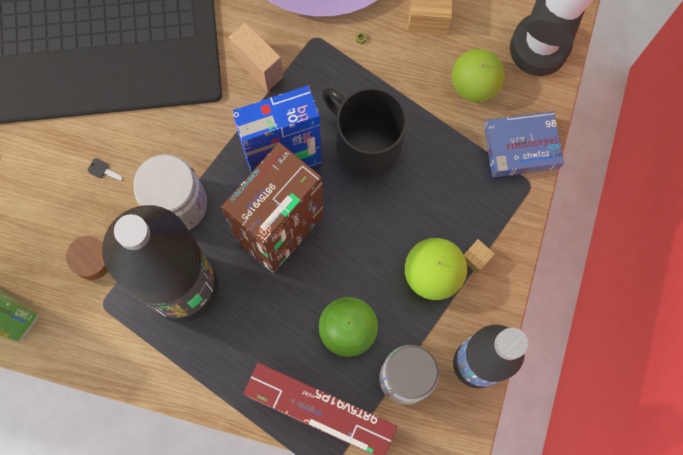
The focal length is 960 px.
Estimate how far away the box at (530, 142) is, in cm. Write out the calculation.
Actual span ≈ 9.0 cm
Endpoints: (488, 148), (559, 139)
Apparent span = √((559 − 488)² + (148 − 139)²) = 72 px
Depth = focal length × actual span ÷ apparent span = 960 × 9.0 ÷ 72 = 120.0 cm
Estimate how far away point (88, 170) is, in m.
1.21
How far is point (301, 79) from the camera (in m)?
1.24
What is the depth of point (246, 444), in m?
1.85
